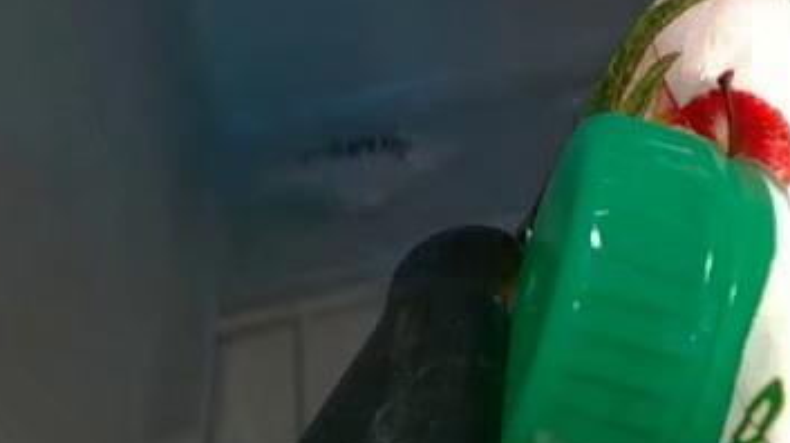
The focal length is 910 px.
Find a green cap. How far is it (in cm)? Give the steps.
Location: (652, 236)
Edges: (520, 284), (742, 346)
Apparent span = √((742 - 520)² + (346 - 284)²) = 230 px
True span ≈ 1.7 cm
Distance = focal length · true span / apparent span = 910 · 1.7 / 230 = 6.7 cm
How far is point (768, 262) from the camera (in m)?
0.06
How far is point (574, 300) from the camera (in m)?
0.06
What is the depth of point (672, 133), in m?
0.07
